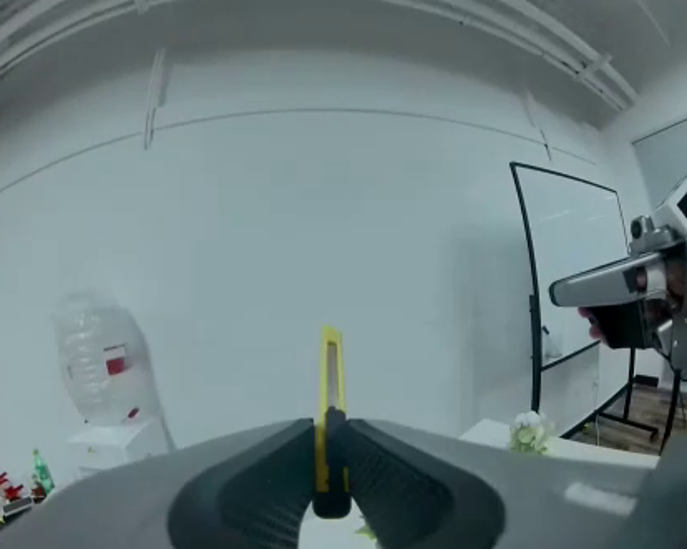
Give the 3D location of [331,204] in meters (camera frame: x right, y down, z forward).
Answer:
(-0.052, -0.302, 1.065)

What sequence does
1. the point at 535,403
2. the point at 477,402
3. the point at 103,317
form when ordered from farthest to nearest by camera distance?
the point at 477,402
the point at 535,403
the point at 103,317

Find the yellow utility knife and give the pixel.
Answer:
[331, 395]

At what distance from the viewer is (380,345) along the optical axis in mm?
1038

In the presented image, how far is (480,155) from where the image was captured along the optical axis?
51.28 inches

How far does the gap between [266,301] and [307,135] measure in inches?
30.63

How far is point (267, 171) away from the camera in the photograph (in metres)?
1.023

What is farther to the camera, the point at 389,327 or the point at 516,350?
the point at 516,350

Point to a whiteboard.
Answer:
(573, 269)

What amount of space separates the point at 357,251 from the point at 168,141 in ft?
3.321

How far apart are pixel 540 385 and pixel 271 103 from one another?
1748 mm

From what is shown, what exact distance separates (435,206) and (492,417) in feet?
3.771

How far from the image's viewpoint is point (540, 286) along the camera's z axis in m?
0.883

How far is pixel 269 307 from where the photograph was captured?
0.959 metres

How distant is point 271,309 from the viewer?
3.146 ft

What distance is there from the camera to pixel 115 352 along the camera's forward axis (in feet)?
2.175

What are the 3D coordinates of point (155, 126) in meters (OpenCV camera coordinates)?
(-0.882, -0.730, 0.931)

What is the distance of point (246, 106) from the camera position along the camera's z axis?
103.9cm

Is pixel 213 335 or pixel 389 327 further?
pixel 389 327
